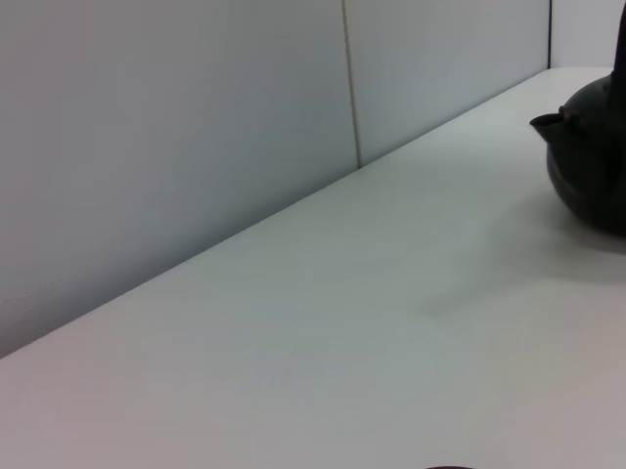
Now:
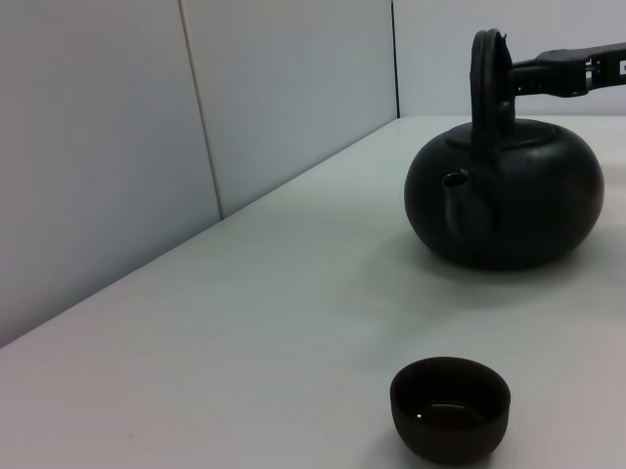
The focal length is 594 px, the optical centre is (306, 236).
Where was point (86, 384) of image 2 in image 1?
[238, 319]
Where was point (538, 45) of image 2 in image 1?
out of view
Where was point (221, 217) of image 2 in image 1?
[359, 165]
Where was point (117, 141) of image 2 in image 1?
[266, 79]
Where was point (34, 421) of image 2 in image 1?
[191, 350]
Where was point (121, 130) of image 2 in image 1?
[271, 68]
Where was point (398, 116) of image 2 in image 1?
[548, 67]
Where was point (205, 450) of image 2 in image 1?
[368, 395]
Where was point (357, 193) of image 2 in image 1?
[508, 146]
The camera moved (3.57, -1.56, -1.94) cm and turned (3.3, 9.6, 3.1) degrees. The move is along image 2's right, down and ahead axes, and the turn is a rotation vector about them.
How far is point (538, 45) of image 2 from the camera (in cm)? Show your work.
In image 1: out of view, so can't triangulate
Depth by eye: about 74.4 cm
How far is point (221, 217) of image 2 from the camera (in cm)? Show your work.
In image 1: (359, 165)
Lens distortion: small
Corrected for the turn = (359, 165) rotated by (-3.3, -9.6, -3.1) degrees = (256, 200)
Parallax in x = 256 - 221 = 35 px
Pixels from centre = 256 - 306 = -50 px
Depth = (focal length * move right - pixels from centre * move ahead) / parallax = (594 * 3.57 - (-50) * (-1.94)) / 35 = (2120.58 - 97) / 35 = 2023.58 / 35 = 57.8 cm
